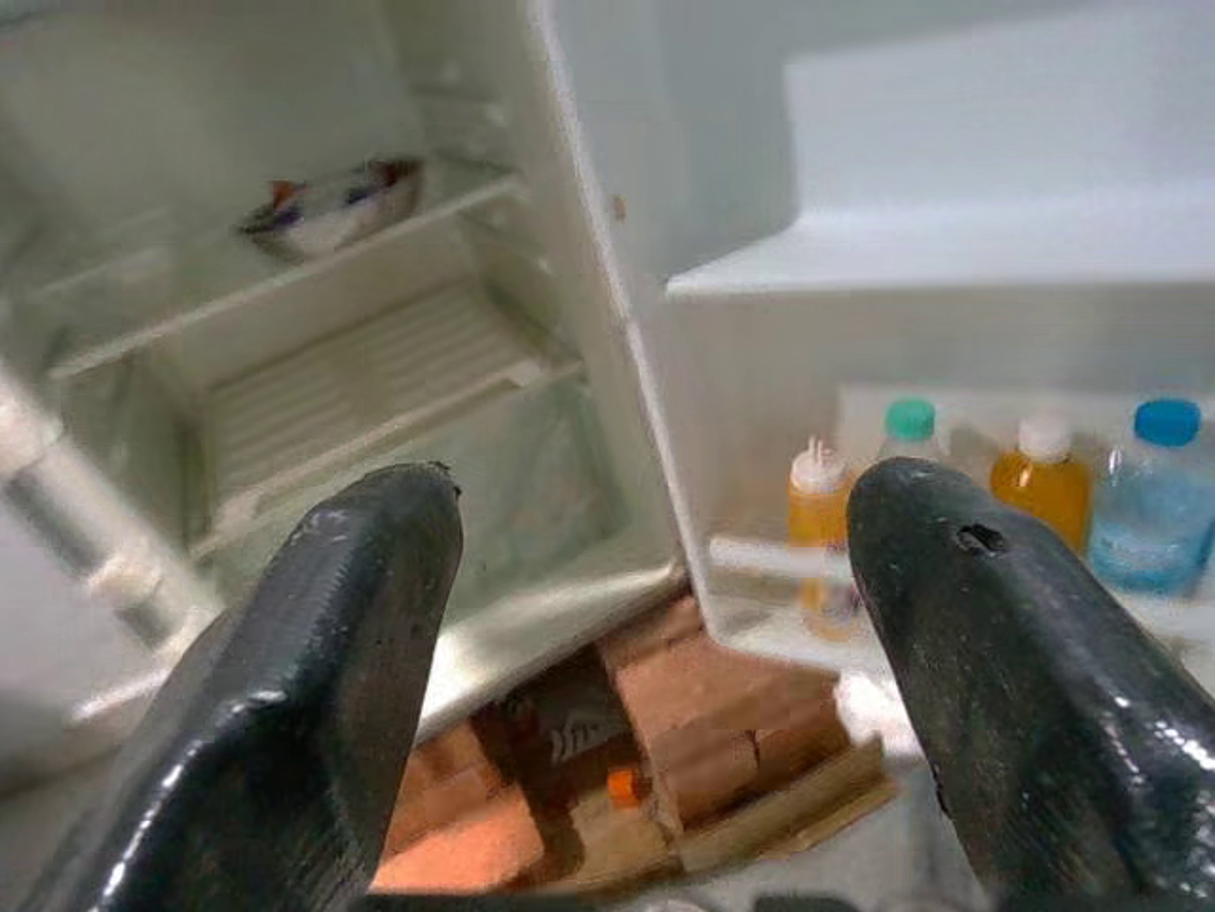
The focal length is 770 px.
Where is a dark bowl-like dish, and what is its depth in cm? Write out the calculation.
Position in the image: (331, 208)
Endpoints: (240, 233), (421, 190)
Apparent size = sqrt((421 - 240)^2 + (233 - 190)^2) = 186 px
Physical size: about 13.7 cm
Distance from the camera = focal length * physical size / apparent size = 770 * 13.7 / 186 = 56.7 cm
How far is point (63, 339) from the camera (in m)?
0.552
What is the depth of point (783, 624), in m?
0.612
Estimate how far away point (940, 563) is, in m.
0.078
